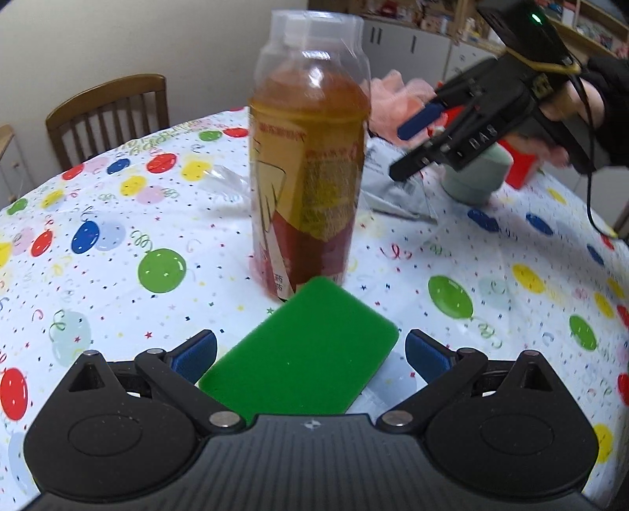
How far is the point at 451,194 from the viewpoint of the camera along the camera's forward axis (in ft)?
1.09

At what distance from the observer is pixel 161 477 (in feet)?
0.13

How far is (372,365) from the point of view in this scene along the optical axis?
155 mm

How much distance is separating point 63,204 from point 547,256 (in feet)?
2.02

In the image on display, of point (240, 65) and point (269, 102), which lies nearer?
point (269, 102)

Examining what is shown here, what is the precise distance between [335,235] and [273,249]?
1.54 inches

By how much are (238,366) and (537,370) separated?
0.14 m

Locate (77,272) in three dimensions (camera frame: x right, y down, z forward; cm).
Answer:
(-22.0, 0.9, 21.3)

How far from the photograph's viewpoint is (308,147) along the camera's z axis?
130 mm

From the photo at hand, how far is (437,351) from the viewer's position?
4.14 inches

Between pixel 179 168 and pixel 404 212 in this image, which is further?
pixel 179 168

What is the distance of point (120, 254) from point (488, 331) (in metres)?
0.33

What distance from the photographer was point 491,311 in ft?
0.73

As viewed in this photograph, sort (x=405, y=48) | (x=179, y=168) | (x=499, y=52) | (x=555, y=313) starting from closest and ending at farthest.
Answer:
(x=555, y=313) < (x=179, y=168) < (x=499, y=52) < (x=405, y=48)

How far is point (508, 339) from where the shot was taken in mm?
204

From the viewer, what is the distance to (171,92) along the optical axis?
88.6cm

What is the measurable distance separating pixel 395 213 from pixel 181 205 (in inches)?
8.81

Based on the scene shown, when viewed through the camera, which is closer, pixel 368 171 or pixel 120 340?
pixel 120 340

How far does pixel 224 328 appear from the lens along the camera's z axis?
19.8 cm

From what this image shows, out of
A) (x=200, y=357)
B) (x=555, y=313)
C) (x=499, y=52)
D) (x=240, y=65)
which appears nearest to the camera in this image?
(x=200, y=357)

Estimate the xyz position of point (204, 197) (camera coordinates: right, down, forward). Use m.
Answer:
(-0.114, -0.069, 0.294)

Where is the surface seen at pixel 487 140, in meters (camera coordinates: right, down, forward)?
(0.114, -0.079, 0.156)
